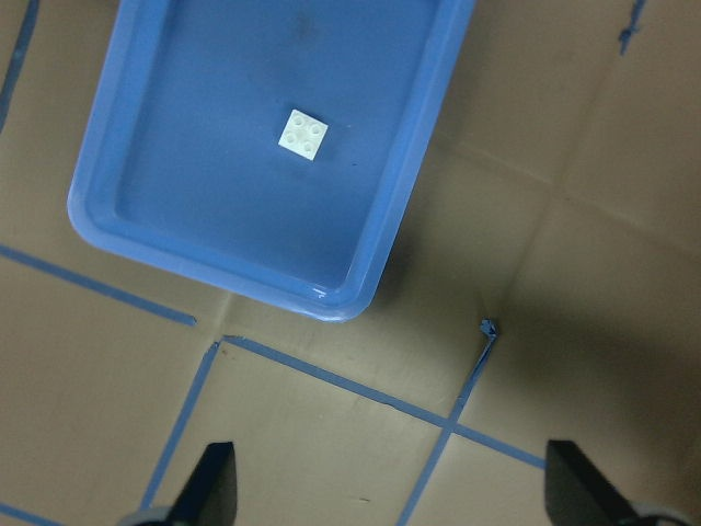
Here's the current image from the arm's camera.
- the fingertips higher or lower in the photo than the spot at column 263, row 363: Lower
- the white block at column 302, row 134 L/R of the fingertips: Left
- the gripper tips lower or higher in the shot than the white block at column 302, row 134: Lower
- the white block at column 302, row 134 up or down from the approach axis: Up
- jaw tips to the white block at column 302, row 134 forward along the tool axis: 11.2in
